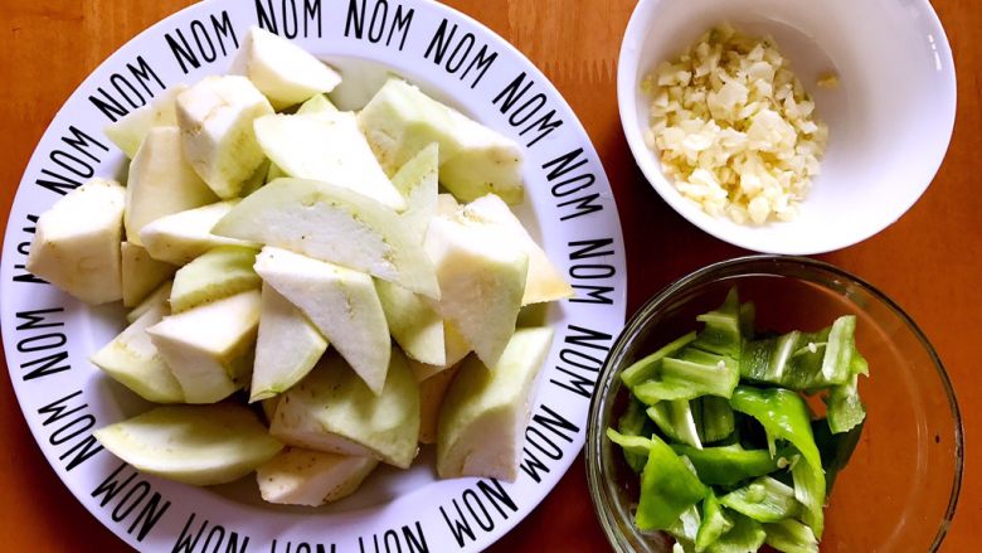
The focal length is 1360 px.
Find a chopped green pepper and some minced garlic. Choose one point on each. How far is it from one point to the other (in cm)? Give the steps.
Chopped green pepper: pixel (802, 358), depth ≈ 43.7 cm
Minced garlic: pixel (735, 129), depth ≈ 45.1 cm
Offset in the image plane ≈ 7.8 cm
Depth offset = 45.1 - 43.7 = 1.4 cm
Distance = √(offset in the image plane² + depth offset²) = √(7.8² + 1.4²) = 7.9 cm
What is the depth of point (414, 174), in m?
0.421
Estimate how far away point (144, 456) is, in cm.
42.3
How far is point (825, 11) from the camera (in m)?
0.462
